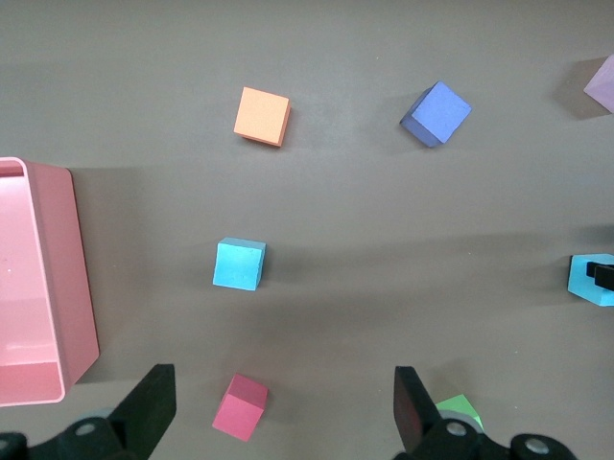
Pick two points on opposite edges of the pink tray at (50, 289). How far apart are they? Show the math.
Real size ≈ 31.7 cm
Opposite edges: (49, 166), (49, 402)
Size in the image = 402 - 166 = 236 px
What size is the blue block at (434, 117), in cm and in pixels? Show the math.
Real size ≈ 7.3 cm
Opposite edges: (418, 137), (454, 93)
Size in the image = √((454 - 418)² + (137 - 93)²) = 57 px
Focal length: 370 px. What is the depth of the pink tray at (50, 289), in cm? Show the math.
Distance from the camera = focal length × real size / size in the image = 370 × 31.7 / 236 = 49.7 cm
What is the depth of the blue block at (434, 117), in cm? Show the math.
Distance from the camera = focal length × real size / size in the image = 370 × 7.3 / 57 = 47.4 cm
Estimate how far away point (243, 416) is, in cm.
54.8
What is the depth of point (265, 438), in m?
0.62
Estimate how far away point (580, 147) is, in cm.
55.9
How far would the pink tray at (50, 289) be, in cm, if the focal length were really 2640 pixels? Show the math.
Distance from the camera = focal length × real size / size in the image = 2640 × 31.7 / 236 = 354.6 cm
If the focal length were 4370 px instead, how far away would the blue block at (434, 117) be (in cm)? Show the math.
Distance from the camera = focal length × real size / size in the image = 4370 × 7.3 / 57 = 559.7 cm
